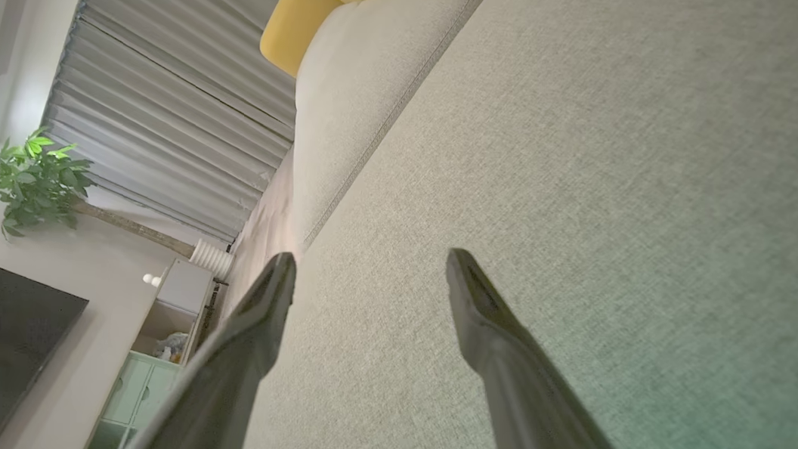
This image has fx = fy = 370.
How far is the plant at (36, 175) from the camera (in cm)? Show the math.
Real size: about 70.2 cm
Edge pixels: (30, 136), (44, 224)
Size in the image = sqrt((44 - 30)^2 + (224 - 136)^2) = 89 px
Depth = focal length * real size / size in the image = 370 * 70.2 / 89 = 291.8 cm
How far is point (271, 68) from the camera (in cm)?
345.9
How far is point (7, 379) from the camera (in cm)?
196.4
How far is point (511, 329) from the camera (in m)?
0.078
